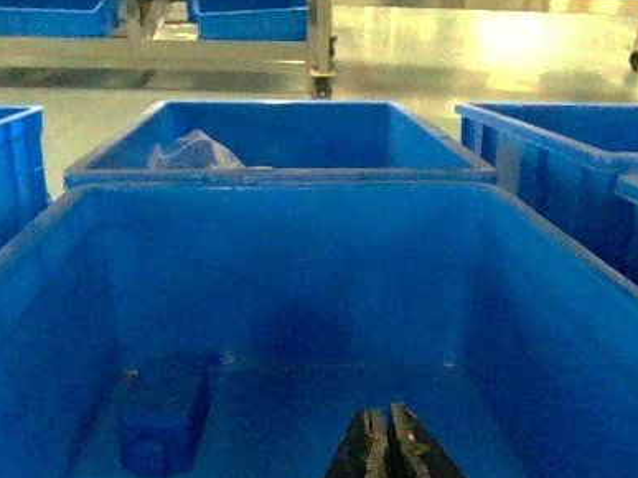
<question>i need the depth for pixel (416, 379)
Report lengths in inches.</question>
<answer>20.7 in</answer>
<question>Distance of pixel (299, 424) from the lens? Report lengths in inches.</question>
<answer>18.6 in</answer>
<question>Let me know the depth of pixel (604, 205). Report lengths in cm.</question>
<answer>56.2 cm</answer>
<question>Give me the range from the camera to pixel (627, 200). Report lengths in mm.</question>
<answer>524 mm</answer>
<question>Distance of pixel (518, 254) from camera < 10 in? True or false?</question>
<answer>False</answer>
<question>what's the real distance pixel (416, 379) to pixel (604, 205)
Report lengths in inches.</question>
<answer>8.6 in</answer>
